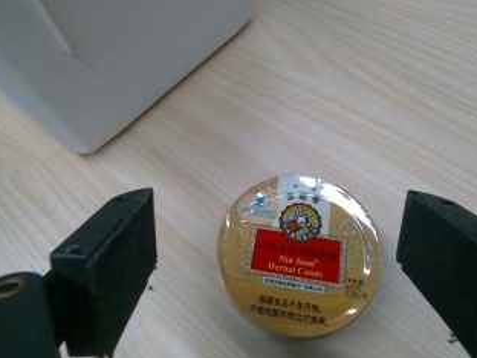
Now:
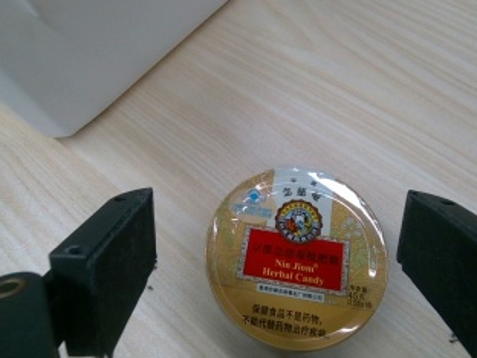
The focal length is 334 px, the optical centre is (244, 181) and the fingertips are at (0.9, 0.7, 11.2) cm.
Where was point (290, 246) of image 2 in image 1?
[293, 244]
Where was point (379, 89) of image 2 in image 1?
[375, 106]
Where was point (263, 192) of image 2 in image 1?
[268, 196]
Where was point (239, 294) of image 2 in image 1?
[247, 286]
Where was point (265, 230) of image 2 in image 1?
[270, 229]
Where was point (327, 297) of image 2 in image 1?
[327, 289]
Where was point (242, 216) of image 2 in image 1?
[249, 217]
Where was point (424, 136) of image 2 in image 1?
[417, 147]
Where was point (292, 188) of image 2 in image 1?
[295, 193]
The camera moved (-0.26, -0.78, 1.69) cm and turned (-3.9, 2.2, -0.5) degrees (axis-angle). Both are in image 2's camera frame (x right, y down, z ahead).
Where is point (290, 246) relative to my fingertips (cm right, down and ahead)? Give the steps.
Match in image 1: (293, 244)
Lens distortion: small
Without the rotation = (293, 244) rotated by (3.9, -2.2, 0.5) degrees = (279, 221)
Shift in y = 221 - 246 = -25 px
Pixels from centre = 221 - 181 = 40 px
Depth = (focal length · move down - pixels from centre · move ahead) / shift = (334 · (-0.78) - 40 · 1.69) / (-25) = (-260.52 - 67.6) / (-25) = -328.12 / (-25) = 13.1 cm
Right of the camera = (x - centre x) · depth / focal length = (290 - 244) · 13.1 / 334 = 1.8 cm
Down from the camera = (y - centre y) · depth / focal length = (246 - 181) · 13.1 / 334 = 2.5 cm
From the fingertips = (right, down, depth) - fingertips = (1.8, 2.5, 13.1) - (0.9, 0.7, 11.2) = (0.9, 1.8, 1.9) cm
Between the fingers? no
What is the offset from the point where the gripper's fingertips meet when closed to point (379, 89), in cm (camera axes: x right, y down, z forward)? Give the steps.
Match in image 1: (375, 106)
Lens distortion: small
Without the rotation = (375, 106) rotated by (3.9, -2.2, 0.5) degrees = (363, 84)
Shift in x = 363 - 379 = -16 px
Pixels from centre = 363 - 244 = 119 px
Depth = (focal length · move right - pixels from centre · move ahead) / shift = (334 · (-0.26) - 119 · 1.69) / (-16) = (-86.84 - 201.11) / (-16) = -287.95 / (-16) = 18.0 cm
Right of the camera = (x - centre x) · depth / focal length = (379 - 244) · 18.0 / 334 = 7.3 cm
Down from the camera = (y - centre y) · depth / focal length = (89 - 181) · 18.0 / 334 = -5.0 cm
From the fingertips = (right, down, depth) - fingertips = (7.3, -5.0, 18.0) - (0.9, 0.7, 11.2) = (6.4, -5.7, 6.8) cm
Between the fingers? no
